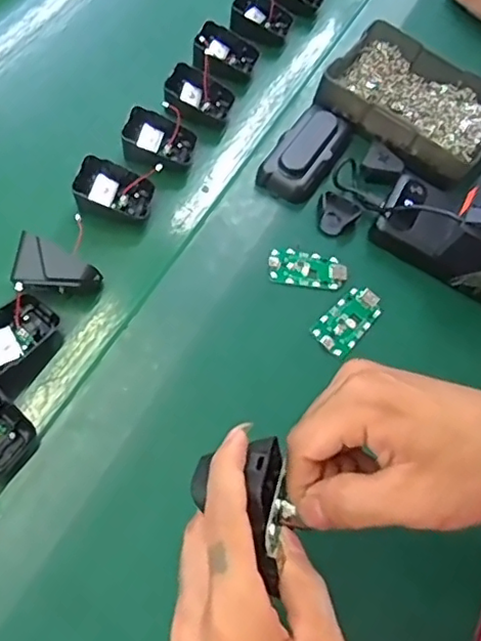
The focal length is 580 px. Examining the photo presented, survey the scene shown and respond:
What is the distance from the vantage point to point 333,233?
1.682 ft

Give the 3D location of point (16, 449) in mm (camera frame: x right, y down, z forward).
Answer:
(-155, 86, 408)

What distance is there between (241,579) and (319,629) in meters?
0.04

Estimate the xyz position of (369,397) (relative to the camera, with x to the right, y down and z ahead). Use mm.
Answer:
(59, 33, 293)

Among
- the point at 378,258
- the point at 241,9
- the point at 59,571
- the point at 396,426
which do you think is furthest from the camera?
the point at 241,9

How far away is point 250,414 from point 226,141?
0.26 metres

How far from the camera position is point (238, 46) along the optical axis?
575mm

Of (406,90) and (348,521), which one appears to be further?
(406,90)

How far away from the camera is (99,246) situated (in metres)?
0.49

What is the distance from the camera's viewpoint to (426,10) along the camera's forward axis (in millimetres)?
714

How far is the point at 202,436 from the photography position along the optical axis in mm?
448

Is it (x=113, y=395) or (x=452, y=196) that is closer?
(x=113, y=395)

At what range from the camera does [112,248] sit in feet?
1.63

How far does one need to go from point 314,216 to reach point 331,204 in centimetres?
1.9

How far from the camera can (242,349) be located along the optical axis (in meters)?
0.47

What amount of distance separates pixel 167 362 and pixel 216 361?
3.8 cm

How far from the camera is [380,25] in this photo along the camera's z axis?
58.4cm

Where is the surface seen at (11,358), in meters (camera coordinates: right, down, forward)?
(-0.167, 0.026, 0.418)

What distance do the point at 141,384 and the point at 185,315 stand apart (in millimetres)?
63

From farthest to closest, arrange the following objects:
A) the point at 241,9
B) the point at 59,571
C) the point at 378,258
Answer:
1. the point at 241,9
2. the point at 378,258
3. the point at 59,571

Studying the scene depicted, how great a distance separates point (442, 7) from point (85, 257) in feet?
1.80

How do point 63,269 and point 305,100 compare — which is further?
point 305,100

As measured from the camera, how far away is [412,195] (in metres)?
0.53
